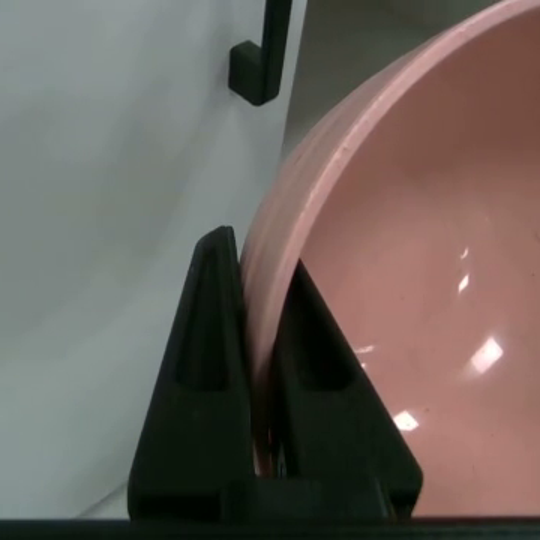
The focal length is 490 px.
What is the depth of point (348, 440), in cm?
7.6
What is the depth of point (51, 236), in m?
0.231
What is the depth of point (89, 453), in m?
0.443
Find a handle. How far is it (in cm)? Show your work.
Position in the image: (257, 62)
Opposite edges: (233, 47), (284, 54)
Apparent size = √((284 - 233)² + (54 - 47)²) = 51 px
Physical size ≈ 2.3 cm
Depth = focal length · physical size / apparent size = 490 · 2.3 / 51 = 22.1 cm
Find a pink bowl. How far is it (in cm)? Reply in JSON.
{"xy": [476, 204], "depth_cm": 15.6}
